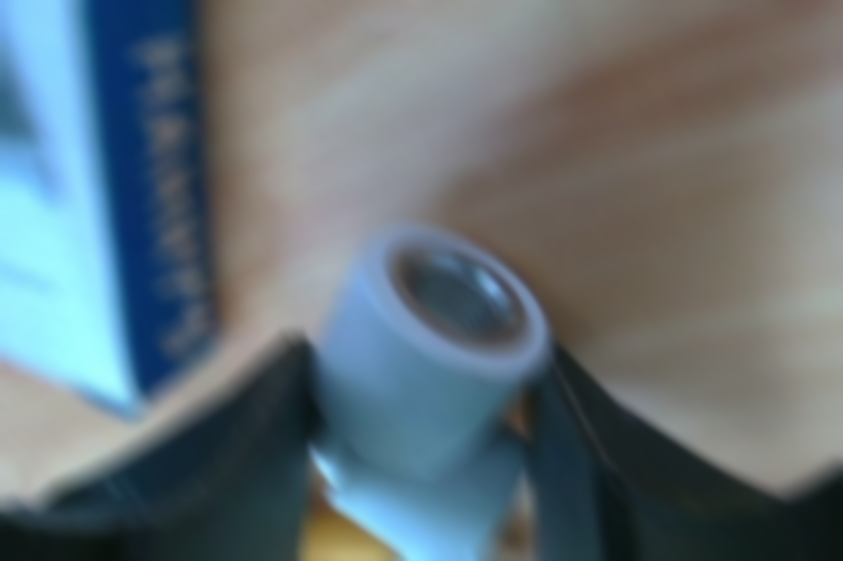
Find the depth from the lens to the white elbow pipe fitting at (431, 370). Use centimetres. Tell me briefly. 11.2 centimetres from the camera.
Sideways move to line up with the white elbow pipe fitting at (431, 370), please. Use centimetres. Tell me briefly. Best guess: 0.8 centimetres to the right.
